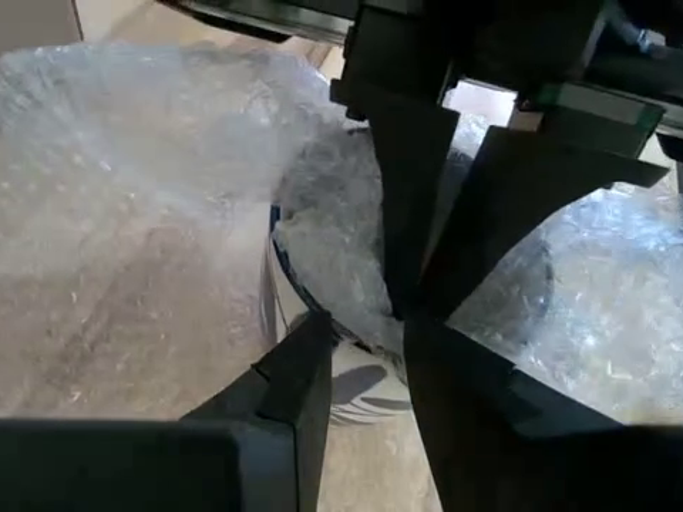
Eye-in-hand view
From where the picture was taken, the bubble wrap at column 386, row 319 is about 12.2 cm away.
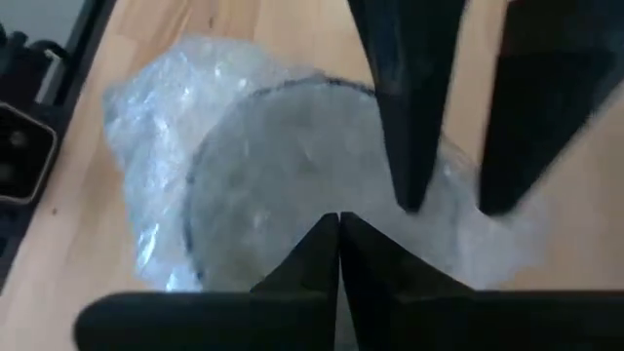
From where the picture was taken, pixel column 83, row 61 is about 19.4 cm away.
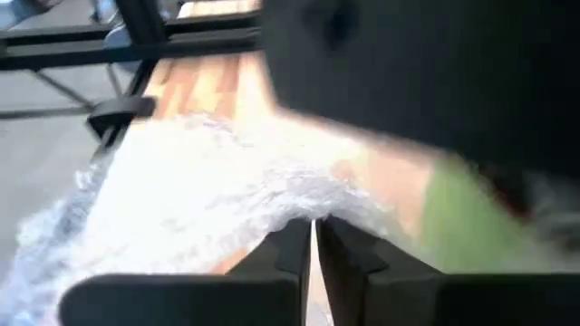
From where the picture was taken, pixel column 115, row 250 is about 18.0 cm away.
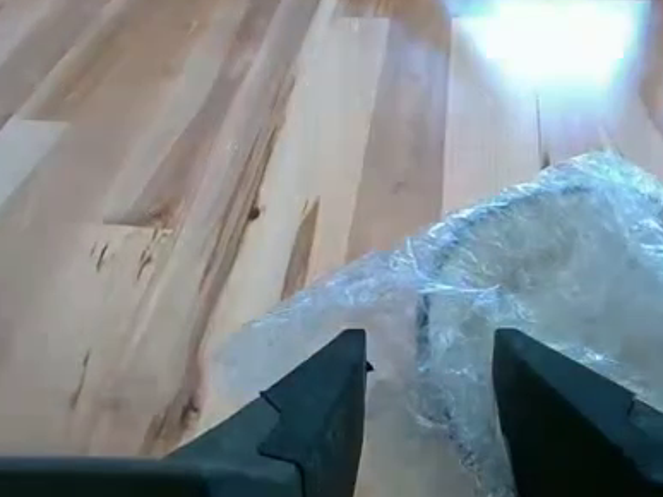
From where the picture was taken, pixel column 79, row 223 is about 28.1 cm away.
